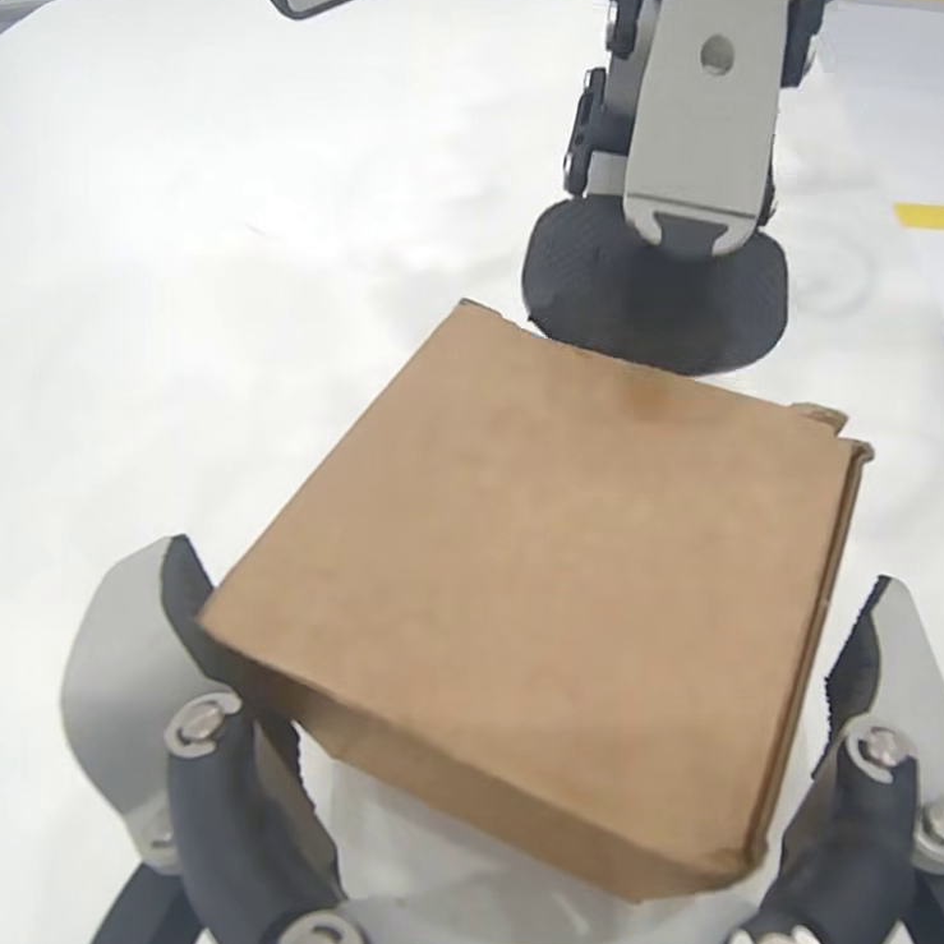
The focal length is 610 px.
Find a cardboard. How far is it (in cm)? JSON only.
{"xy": [544, 597], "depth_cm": 9.3}
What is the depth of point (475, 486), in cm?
10.6
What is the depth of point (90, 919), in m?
0.13
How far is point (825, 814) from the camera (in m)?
0.08
